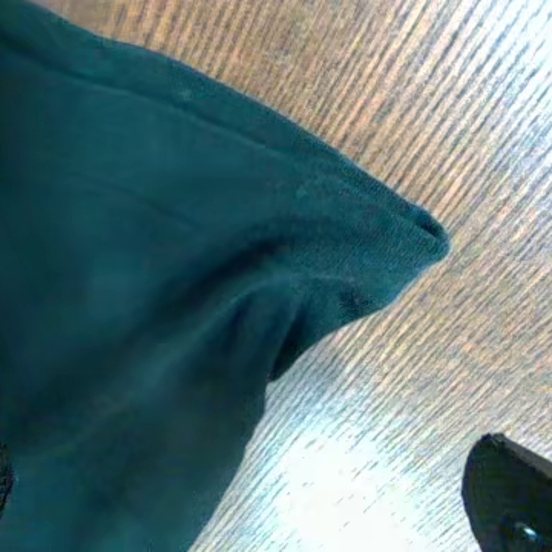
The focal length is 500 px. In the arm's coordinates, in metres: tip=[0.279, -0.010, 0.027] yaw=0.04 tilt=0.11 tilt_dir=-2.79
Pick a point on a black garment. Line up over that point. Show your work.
Black garment: pixel (68, 244)
Where the gripper would land: (252, 345)
Offset right in the picture ≈ -0.046 m
Offset up in the picture ≈ 0.026 m
Picture right, in the arm's axes = (cos(yaw), sin(yaw)) = (cos(0.04), sin(0.04)) = (0.999, 0.040)
Picture up, in the arm's axes = (-sin(yaw), cos(yaw)) = (-0.040, 0.999)
Move = offset right * picture right + offset up * picture up = -0.046 * (0.999, 0.040) + 0.026 * (-0.040, 0.999) = (-0.047, 0.024) m
Target = tip + move = (0.279, -0.010) + (-0.047, 0.024) = (0.232, 0.014) m
Length of the move = sqrt((-0.047)^2 + 0.024^2) = 0.053 m
Already lined up (within 0.02 m)? 0.053 >= 0.02, so no
